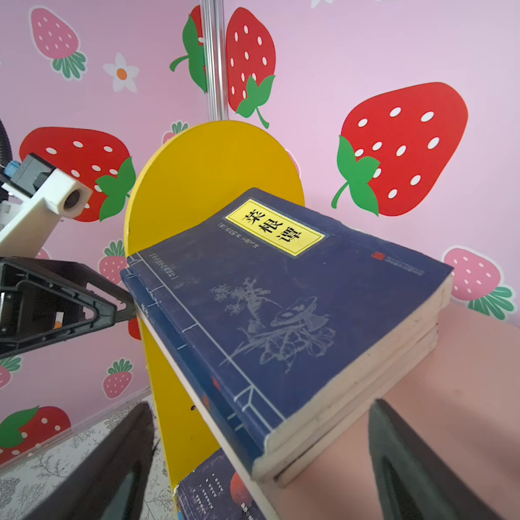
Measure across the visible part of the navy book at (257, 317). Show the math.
True size ≈ 13.7 cm
Edges: (181, 368), (377, 238)
Size in the image = √((377 − 181)² + (368 − 238)²) = 235 px
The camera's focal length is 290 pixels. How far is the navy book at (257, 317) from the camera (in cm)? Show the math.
Distance from the camera = focal length × true size / size in the image = 290 × 13.7 / 235 = 16.9 cm
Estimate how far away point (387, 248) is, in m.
0.182
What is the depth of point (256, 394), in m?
0.113
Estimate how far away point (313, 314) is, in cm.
14.5
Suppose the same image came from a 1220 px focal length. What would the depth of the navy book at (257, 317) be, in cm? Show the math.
Distance from the camera = focal length × true size / size in the image = 1220 × 13.7 / 235 = 71.1 cm
